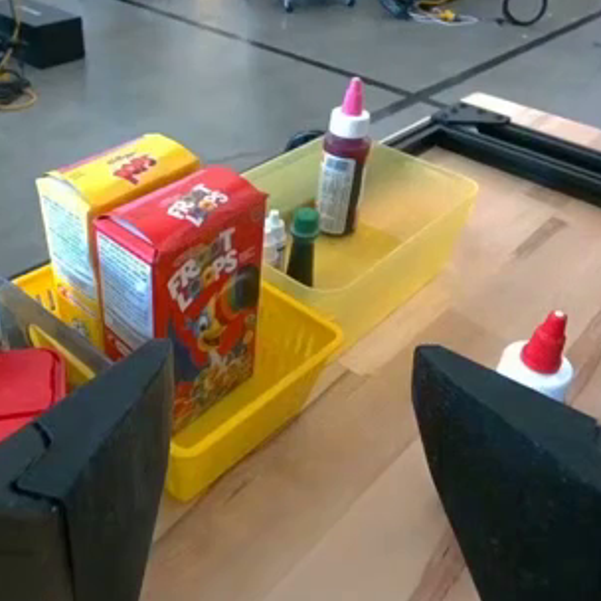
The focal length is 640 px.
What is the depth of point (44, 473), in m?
0.063
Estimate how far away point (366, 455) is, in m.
0.332
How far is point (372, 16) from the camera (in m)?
4.037
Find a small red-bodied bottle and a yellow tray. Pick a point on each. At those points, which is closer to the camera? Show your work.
Small red-bodied bottle: at (346, 141), depth ~ 45.4 cm
Yellow tray: at (299, 341), depth ~ 34.0 cm
Comparison: 34.0 < 45.4
Answer: yellow tray
